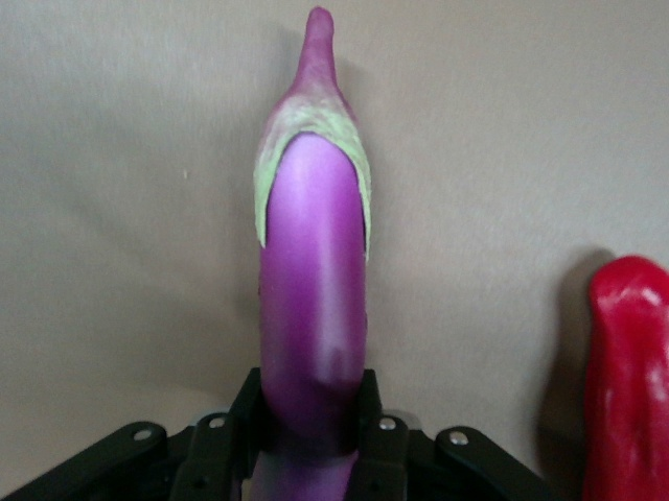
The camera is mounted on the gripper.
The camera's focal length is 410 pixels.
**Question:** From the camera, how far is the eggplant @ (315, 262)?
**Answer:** Roughly 4.6 in

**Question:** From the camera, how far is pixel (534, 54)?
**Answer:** Roughly 5.8 in

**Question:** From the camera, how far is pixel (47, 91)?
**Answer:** Roughly 5.7 in

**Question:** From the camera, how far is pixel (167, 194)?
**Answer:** Roughly 5.9 in

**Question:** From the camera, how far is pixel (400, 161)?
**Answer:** Roughly 6.0 in

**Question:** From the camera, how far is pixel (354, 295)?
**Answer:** Roughly 4.9 in

